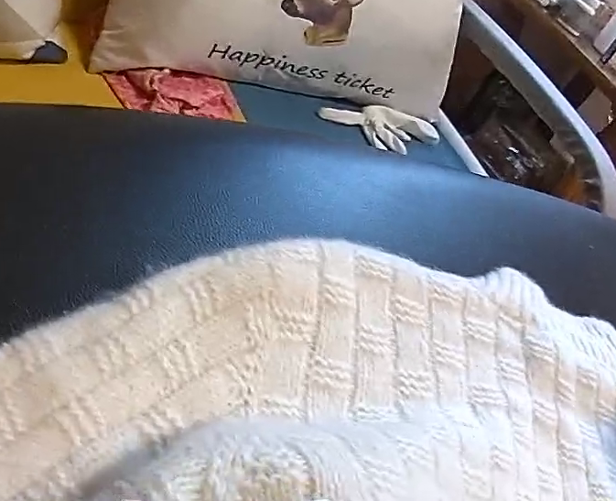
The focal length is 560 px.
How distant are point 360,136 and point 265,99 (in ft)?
0.434

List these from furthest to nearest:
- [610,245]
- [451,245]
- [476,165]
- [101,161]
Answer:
[476,165], [610,245], [451,245], [101,161]

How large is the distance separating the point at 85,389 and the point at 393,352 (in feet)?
0.380

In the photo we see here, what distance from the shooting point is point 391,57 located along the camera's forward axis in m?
0.736

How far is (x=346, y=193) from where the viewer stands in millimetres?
301

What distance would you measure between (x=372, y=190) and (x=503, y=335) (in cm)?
11.1

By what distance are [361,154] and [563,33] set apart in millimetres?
989

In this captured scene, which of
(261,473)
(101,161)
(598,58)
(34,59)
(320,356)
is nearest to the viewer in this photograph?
(261,473)

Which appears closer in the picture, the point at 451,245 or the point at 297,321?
the point at 297,321

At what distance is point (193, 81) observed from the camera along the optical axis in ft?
2.116

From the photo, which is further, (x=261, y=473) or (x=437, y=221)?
(x=437, y=221)

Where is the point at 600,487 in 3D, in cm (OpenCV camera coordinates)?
(13.9, 9.8, 21.5)

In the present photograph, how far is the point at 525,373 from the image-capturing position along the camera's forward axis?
0.241 m

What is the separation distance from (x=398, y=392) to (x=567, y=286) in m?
0.218

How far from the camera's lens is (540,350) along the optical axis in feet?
0.822

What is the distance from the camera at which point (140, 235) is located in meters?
0.224

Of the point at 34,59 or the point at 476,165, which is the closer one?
the point at 34,59

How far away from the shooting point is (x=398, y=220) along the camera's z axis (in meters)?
0.306

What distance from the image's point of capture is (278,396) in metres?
0.182

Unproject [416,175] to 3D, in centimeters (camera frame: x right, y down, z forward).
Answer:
(6.9, -4.9, 34.8)

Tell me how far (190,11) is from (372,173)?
0.390 metres

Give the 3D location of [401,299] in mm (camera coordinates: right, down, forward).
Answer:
(39, 20, 231)

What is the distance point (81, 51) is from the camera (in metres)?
0.618
